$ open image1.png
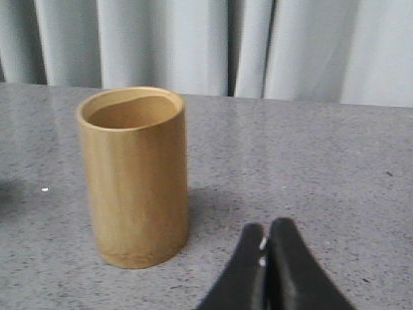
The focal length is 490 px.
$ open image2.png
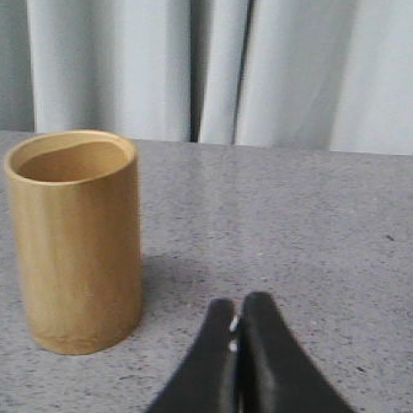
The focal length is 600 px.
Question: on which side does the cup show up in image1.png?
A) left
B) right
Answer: A

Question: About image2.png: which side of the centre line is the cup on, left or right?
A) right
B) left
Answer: B

